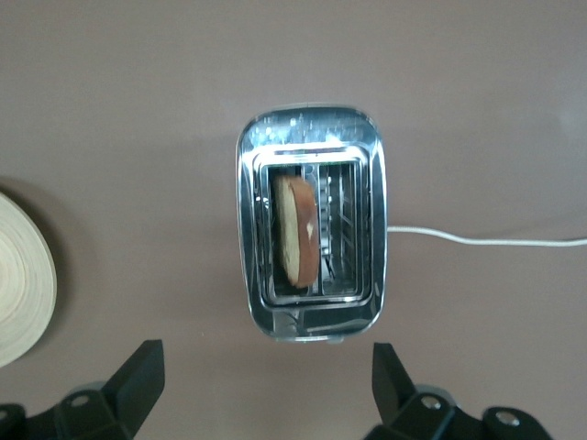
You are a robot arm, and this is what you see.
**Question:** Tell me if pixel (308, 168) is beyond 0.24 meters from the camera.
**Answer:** yes

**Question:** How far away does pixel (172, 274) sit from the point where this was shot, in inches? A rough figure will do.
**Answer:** 22 inches

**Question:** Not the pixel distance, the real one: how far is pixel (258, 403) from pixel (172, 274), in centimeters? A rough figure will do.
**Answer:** 26 centimeters

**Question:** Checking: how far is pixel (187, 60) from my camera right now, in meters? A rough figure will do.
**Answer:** 0.51 meters

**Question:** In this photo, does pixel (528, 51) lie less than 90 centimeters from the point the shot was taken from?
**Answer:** yes

